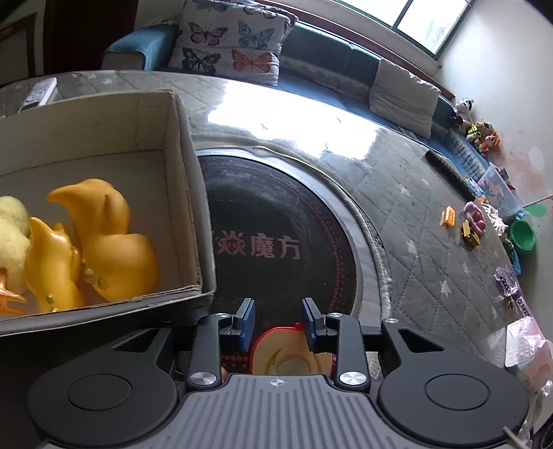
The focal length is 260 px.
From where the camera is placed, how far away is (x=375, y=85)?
59.74 inches

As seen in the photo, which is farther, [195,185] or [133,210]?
[133,210]

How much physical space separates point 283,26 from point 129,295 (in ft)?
5.127

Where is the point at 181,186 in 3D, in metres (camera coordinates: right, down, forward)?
(-0.060, -0.035, 0.149)

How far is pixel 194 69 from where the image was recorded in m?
1.063

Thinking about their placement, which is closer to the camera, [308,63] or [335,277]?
[335,277]

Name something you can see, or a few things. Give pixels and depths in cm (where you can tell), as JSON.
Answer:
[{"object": "cardboard box", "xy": [186, 207], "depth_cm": 13.3}, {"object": "pale plush chick", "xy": [12, 235]}, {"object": "black round hotplate", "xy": [277, 235], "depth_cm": 23.2}, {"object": "green bowl", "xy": [522, 235]}, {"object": "remote", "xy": [38, 93]}]

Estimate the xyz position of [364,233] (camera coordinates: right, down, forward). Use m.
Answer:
(0.094, -0.011, 0.273)

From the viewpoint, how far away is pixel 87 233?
0.123 metres

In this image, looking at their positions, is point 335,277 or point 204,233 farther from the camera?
point 335,277

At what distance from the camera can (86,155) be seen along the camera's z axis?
191 mm

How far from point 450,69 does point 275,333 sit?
10.193ft

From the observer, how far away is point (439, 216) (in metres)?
0.365

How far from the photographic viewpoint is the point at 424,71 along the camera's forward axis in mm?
1968

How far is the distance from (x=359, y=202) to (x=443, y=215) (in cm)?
19.9

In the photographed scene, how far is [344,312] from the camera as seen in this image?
8.30 inches

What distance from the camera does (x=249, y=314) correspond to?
0.117m

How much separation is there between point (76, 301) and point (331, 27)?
7.274 ft
